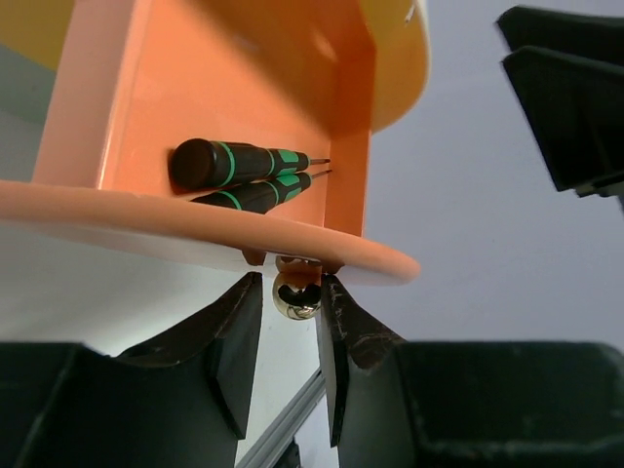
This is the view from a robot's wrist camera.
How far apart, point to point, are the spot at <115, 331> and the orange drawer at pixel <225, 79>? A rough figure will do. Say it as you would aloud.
twenty-four centimetres

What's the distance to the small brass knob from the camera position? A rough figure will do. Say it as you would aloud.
thirteen centimetres

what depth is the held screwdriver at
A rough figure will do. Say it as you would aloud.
can't see any held screwdriver

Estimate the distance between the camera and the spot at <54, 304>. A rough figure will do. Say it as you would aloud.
twenty-six centimetres

